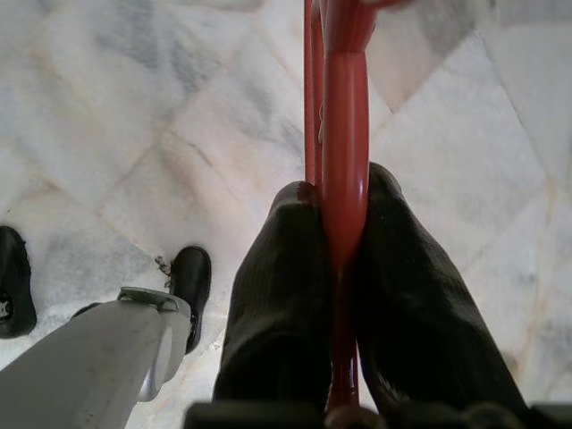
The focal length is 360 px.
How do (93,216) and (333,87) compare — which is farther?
(93,216)

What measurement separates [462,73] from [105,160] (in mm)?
690

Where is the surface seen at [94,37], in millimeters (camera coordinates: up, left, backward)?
(299, 336, -623)

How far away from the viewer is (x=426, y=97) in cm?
69.6

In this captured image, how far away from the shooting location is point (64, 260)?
2.055ft

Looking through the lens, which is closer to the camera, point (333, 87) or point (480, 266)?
point (333, 87)

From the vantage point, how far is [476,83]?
71.0 cm

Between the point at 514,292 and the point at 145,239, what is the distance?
2.420ft

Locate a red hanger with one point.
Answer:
(344,108)

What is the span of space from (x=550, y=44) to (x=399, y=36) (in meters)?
0.325

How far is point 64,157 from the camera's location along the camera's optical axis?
62.4cm

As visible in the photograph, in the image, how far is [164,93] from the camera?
2.094ft

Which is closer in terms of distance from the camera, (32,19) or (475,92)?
(32,19)

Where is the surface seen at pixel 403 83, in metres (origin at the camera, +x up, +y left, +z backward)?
(0.242, -0.222, -0.689)

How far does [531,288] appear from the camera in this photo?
74.5cm

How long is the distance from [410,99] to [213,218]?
1.433 ft

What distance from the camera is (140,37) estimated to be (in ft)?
2.069

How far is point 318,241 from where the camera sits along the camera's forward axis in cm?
6.7
